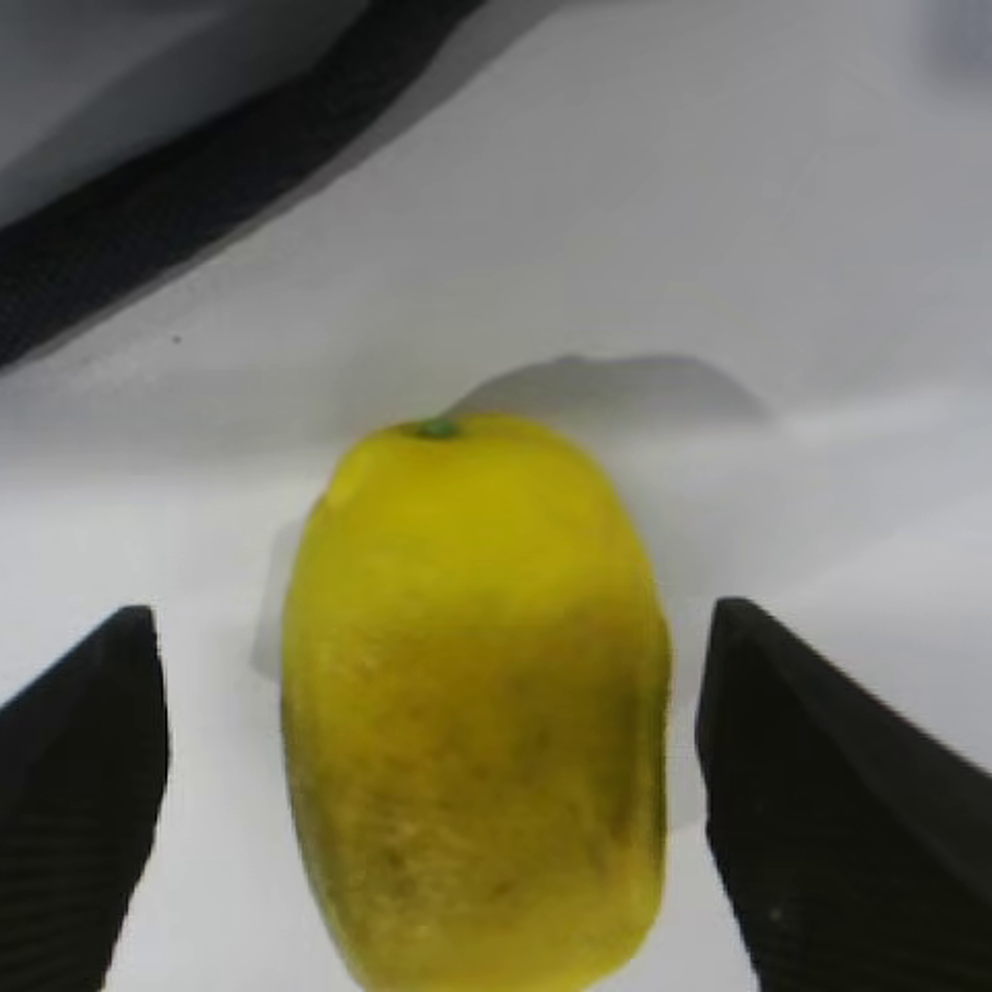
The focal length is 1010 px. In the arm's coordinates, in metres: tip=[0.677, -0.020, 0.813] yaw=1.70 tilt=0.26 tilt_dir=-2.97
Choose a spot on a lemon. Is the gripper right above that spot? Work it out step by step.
Lemon: pixel (474, 693)
Where the gripper would land: (426, 671)
Error right in the image ≈ 0.005 m
Error up in the image ≈ 0.000 m
Image right, in the arm's axes = (cos(yaw), sin(yaw)) = (cos(1.70), sin(1.70)) = (-0.129, 0.992)
Image up, in the arm's axes = (-sin(yaw), cos(yaw)) = (-0.992, -0.129)
Move = error right * image right + error up * image up = 0.005 * (-0.129, 0.992) + 0.000 * (-0.992, -0.129) = (-0.001, 0.005) m
New position = tip + move = (0.677, -0.020) + (-0.001, 0.005) = (0.676, -0.015) m
Length of the move = sqrt((-0.001)^2 + 0.005^2) = 0.005 m
Lined up (within 0.02 m)? 0.005 < 0.02, so yes
